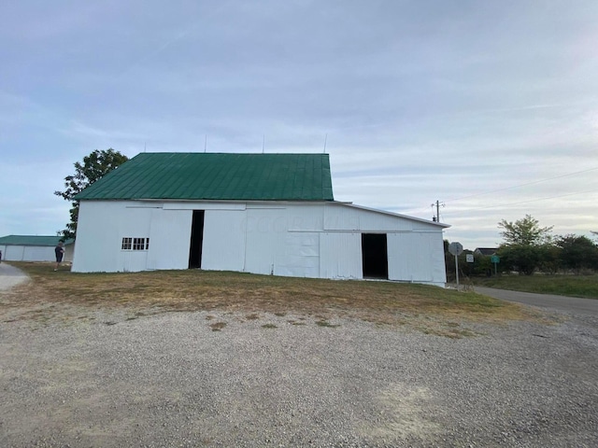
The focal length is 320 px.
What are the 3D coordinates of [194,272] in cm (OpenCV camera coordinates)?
(-502, 232, 1545)

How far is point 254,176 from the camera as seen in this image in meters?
19.4

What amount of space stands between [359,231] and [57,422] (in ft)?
46.6

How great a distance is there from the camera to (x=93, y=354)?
14.7 feet

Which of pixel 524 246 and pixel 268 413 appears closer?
pixel 268 413

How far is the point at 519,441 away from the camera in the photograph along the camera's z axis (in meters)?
2.70

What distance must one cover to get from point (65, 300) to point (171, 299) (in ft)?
8.63

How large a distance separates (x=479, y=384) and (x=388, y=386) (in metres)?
1.14

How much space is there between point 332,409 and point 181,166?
20346mm

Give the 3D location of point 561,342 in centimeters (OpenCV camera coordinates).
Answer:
(487, 220, 596)

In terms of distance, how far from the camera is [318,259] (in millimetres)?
16156

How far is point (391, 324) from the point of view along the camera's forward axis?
6.68 metres

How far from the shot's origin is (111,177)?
64.2ft

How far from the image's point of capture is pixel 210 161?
2169 centimetres

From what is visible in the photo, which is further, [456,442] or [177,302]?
[177,302]

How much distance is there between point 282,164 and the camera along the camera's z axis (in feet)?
69.4

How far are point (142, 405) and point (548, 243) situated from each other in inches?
1679

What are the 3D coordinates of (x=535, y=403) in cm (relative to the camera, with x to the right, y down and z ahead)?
(250, 190, 338)

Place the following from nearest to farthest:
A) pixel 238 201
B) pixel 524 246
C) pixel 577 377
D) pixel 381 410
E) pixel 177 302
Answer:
1. pixel 381 410
2. pixel 577 377
3. pixel 177 302
4. pixel 238 201
5. pixel 524 246

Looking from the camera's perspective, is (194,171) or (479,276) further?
(479,276)

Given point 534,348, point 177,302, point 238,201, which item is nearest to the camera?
point 534,348

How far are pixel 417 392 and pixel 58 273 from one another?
18255 millimetres

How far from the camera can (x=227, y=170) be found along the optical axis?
67.1 ft
